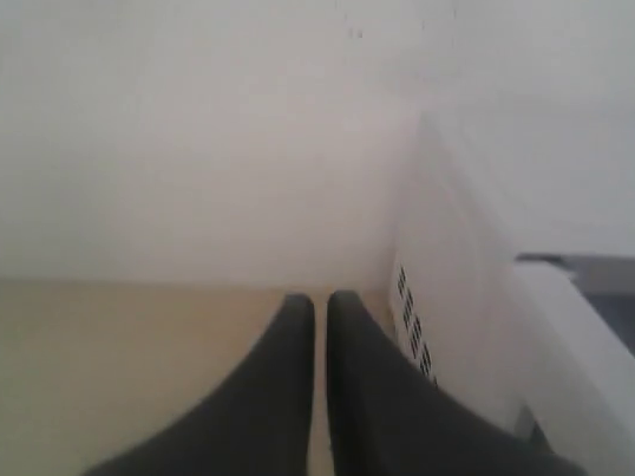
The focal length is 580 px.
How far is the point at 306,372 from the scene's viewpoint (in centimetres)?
8.4

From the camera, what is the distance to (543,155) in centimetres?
44.6

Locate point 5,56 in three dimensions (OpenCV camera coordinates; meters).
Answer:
(-0.275, -0.160, 0.510)

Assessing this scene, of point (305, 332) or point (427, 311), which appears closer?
point (305, 332)

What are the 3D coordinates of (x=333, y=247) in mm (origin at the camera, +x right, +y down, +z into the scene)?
(18, 10, 646)

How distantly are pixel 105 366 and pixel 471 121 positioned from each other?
398 mm

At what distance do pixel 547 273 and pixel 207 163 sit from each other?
36.5cm

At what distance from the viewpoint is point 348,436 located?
7.8cm

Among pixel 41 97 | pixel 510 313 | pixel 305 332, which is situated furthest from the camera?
pixel 41 97

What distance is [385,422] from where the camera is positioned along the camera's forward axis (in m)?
0.070

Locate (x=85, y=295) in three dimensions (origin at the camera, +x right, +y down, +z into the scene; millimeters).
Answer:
(-247, 61, 631)

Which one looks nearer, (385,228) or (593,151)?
(593,151)

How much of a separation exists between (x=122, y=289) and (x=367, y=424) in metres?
0.616

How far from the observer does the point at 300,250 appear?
0.647 meters

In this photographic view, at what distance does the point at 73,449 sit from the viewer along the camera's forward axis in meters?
0.477

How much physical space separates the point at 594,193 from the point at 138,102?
39.4 centimetres

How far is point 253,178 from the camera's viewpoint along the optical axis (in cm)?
59.1

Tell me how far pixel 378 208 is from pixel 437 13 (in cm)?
20.6

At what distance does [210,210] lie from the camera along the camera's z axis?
2.008 ft

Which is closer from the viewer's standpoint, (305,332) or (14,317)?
(305,332)

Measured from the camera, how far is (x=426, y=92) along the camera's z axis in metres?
0.540

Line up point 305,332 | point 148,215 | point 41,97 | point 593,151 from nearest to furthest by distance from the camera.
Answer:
point 305,332, point 593,151, point 41,97, point 148,215

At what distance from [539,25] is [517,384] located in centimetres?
34.1
